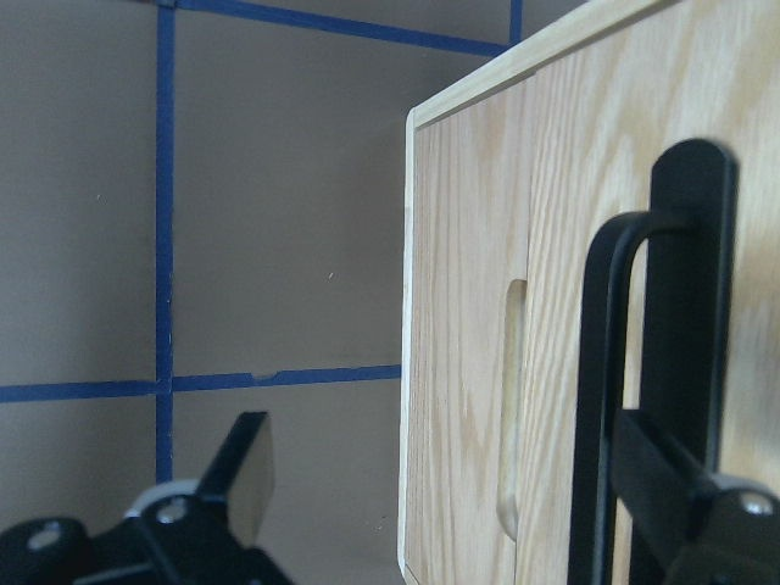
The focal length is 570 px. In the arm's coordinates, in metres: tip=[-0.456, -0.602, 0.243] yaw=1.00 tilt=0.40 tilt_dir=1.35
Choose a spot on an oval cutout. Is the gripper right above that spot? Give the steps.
Oval cutout: at (513, 401)
Where the gripper would land: (294, 325)
Gap right in the image ≈ 0.076 m
Gap up in the image ≈ -0.022 m
Image right, in the arm's axes = (cos(yaw), sin(yaw)) = (cos(1.00), sin(1.00)) = (0.540, 0.841)
Image up, in the arm's axes = (-sin(yaw), cos(yaw)) = (-0.841, 0.540)
Move = gap right × image right + gap up × image up = 0.076 × (0.540, 0.841) + (-0.022) × (-0.841, 0.540) = (0.060, 0.052) m
Target = tip + move = (-0.456, -0.602) + (0.060, 0.052) = (-0.396, -0.550) m
Distance to move = √(0.060² + 0.052²) = 0.079 m
Lined up (within 0.02 m)? 0.079 ≥ 0.02, so no
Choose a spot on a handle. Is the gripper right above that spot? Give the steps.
Handle: at (597, 401)
Where the gripper would land: (294, 325)
Gap right in the image ≈ 0.041 m
Gap up in the image ≈ 0.007 m, ignoring height (the point only appears below the landing spot because of the viewpoint)
Image right, in the arm's axes = (cos(yaw), sin(yaw)) = (cos(1.00), sin(1.00)) = (0.540, 0.841)
Image up, in the arm's axes = (-sin(yaw), cos(yaw)) = (-0.841, 0.540)
Move = gap right × image right + gap up × image up = 0.041 × (0.540, 0.841) + 0.007 × (-0.841, 0.540) = (0.016, 0.038) m
Target = tip + move = (-0.456, -0.602) + (0.016, 0.038) = (-0.440, -0.564) m
Distance to move = √(0.016² + 0.038²) = 0.041 m
Lined up (within 0.02 m)? 0.041 ≥ 0.02, so no
